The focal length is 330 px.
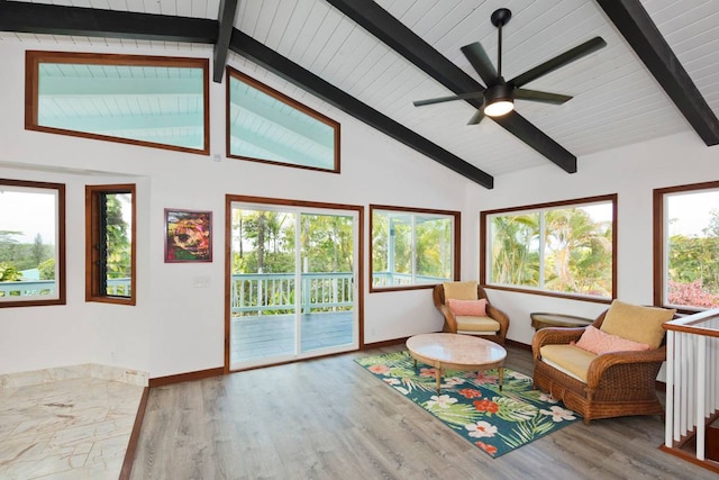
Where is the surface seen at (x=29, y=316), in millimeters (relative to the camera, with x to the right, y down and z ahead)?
(-3474, 805, 3510)

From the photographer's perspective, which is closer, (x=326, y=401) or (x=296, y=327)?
(x=326, y=401)

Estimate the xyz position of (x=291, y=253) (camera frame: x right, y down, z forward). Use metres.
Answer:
(-0.90, 0.18, 4.41)

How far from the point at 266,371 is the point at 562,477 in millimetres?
3029

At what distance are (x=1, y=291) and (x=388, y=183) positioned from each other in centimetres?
468

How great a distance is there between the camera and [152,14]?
3.17 meters

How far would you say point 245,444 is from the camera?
99.5 inches

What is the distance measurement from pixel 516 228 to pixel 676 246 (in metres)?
1.94

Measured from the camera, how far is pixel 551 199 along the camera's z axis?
4633mm

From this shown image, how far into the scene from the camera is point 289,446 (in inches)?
98.5

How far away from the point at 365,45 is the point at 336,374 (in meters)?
3.63

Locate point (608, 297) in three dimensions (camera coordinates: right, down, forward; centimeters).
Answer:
(305, 70, 408)

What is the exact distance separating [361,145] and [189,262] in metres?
2.77

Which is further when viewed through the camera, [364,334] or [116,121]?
[364,334]

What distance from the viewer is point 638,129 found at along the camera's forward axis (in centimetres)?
354

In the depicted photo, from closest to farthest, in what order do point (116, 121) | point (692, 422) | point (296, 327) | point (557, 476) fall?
1. point (557, 476)
2. point (692, 422)
3. point (116, 121)
4. point (296, 327)

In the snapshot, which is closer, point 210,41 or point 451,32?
point 451,32

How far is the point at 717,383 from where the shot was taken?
9.76ft

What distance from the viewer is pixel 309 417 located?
2.92 meters

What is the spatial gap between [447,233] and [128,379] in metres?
4.90

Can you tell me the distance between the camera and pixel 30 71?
316 cm

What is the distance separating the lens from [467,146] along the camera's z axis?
4.76 meters

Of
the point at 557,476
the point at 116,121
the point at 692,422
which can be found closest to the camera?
the point at 557,476
